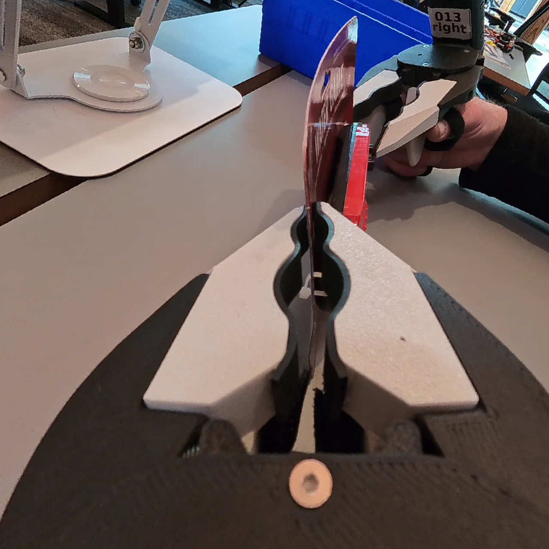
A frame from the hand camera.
Input: How far from the camera would you say pixel <497, 409> is?
Output: Around 6.1 centimeters.
Input: Give me the depth of pixel <277, 86>.
Output: Around 43.8 centimeters.
Input: Checking: how far is pixel <8, 1> from my camera right now?
Output: Around 23.0 centimeters.
Input: Estimate how far pixel <198, 450> lies from pixel <96, 351> in the physical scene.
Output: Around 15.1 centimeters.
